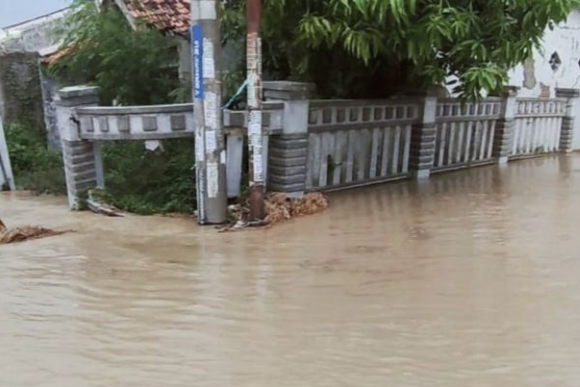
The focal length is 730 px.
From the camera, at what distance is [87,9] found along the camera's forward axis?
37.3ft

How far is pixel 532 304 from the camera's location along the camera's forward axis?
4.74 m

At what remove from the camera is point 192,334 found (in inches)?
173

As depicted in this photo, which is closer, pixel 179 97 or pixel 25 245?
pixel 25 245

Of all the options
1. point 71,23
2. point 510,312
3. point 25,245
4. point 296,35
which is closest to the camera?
point 510,312

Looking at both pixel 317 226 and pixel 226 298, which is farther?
pixel 317 226

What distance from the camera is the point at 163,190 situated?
9.17m

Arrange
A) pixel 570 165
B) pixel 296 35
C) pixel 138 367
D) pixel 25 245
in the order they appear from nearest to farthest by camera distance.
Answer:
pixel 138 367 < pixel 25 245 < pixel 296 35 < pixel 570 165

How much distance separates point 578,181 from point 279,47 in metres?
4.91

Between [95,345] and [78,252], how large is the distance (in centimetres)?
273

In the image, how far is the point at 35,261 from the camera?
6.49m

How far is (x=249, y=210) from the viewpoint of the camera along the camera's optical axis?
8021 millimetres

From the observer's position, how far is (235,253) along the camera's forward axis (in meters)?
6.64

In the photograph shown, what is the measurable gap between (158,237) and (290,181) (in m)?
1.95

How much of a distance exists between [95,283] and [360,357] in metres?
2.58

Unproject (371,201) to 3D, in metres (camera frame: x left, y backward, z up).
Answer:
(-1.03, -9.29, -0.10)

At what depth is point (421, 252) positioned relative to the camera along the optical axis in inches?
253

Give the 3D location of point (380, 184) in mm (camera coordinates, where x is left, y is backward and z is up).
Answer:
(-1302, -10657, 135)

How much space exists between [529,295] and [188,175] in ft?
17.0

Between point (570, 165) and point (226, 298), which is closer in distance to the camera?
point (226, 298)

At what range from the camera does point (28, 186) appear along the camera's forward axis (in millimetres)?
11682

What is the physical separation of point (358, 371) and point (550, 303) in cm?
166

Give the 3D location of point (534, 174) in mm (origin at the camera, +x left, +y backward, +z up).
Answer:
(-4017, -12280, 315)
